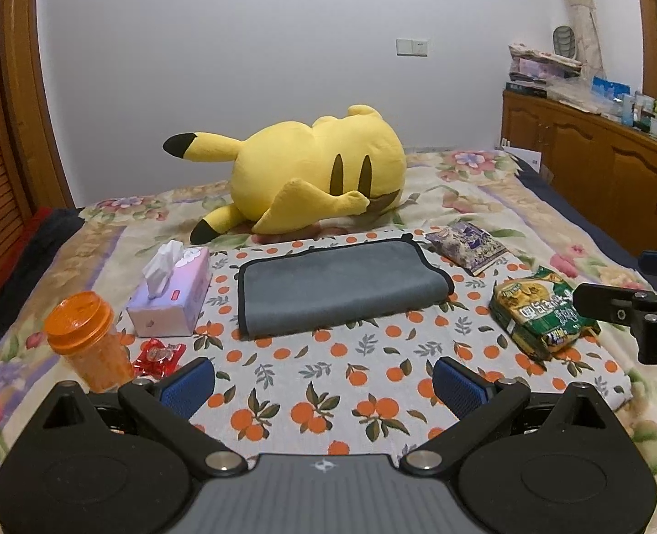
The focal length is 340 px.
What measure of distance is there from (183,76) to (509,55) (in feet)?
5.882

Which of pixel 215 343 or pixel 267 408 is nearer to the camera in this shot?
pixel 267 408

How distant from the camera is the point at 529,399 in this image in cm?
8.4

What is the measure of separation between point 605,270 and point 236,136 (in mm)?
1625

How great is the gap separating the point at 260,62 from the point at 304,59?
0.217m

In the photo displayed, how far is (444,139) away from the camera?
1.764 meters

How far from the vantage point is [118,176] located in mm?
1555

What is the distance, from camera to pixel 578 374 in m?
0.329

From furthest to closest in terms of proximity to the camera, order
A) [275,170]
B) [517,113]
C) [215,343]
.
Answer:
[517,113]
[275,170]
[215,343]

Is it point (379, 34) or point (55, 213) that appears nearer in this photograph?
point (55, 213)

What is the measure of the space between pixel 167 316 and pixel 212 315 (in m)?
0.073

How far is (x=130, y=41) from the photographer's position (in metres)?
1.188

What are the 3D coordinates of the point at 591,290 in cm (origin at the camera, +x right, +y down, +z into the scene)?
(14.1, 1.1, 14.2)

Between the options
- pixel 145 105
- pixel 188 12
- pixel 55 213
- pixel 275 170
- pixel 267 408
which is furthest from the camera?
pixel 145 105

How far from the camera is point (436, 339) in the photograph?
1.341ft

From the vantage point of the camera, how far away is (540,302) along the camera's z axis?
39.3 cm

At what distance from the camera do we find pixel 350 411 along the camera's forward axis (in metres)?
0.328

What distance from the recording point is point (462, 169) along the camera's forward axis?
38.68 inches

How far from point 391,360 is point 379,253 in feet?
0.752

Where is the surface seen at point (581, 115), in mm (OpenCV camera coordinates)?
(1121, -687, 1080)

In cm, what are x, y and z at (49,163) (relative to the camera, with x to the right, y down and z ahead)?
(-146.9, -57.0, 128.3)

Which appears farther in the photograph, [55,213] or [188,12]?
[188,12]

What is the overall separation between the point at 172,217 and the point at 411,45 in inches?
57.54
